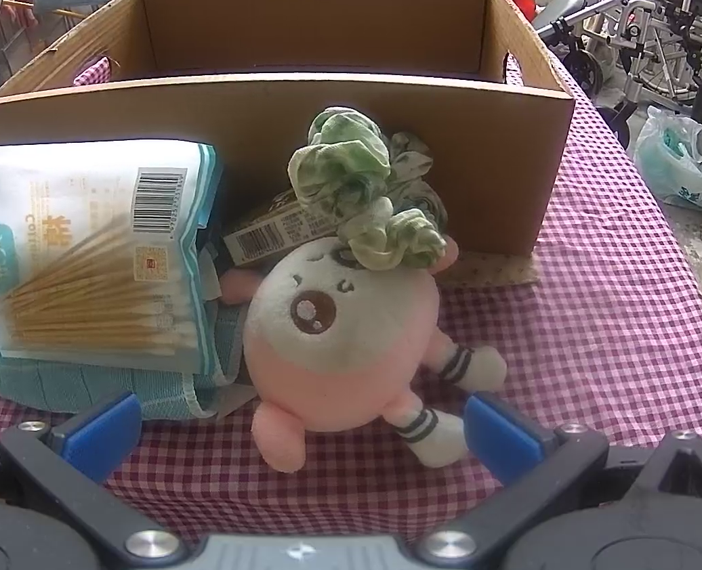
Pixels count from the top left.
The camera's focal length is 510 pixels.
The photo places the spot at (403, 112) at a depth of 27.3 cm.
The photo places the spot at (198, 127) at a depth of 28.8 cm.
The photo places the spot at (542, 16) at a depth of 111.8 cm.
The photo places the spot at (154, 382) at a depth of 25.7 cm.
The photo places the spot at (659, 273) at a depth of 35.5 cm.
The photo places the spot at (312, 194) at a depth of 24.0 cm.
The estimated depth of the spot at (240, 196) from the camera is 32.3 cm.
